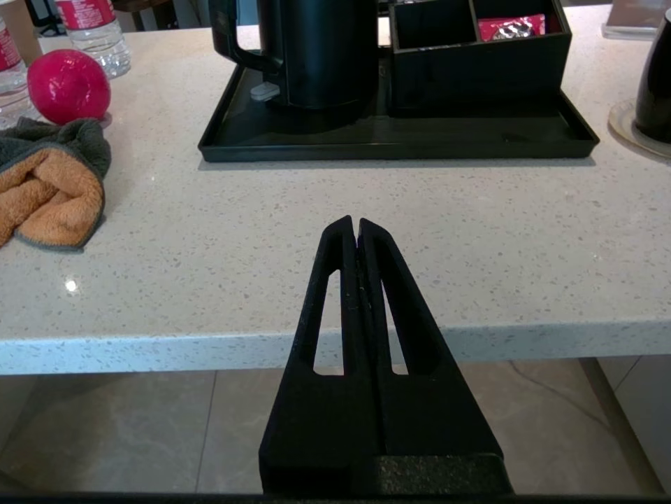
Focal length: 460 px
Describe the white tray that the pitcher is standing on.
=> The tray under the pitcher is black, not white, and has a low raised rim.
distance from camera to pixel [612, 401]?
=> Approximately 108.5 centimetres.
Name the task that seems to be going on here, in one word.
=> Unclear
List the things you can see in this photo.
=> A black gripper, a speckled counter, a black tray with a pitcher and a divided box, a bright pink round object, a folded cloth, and clear plastic bottles are in view.
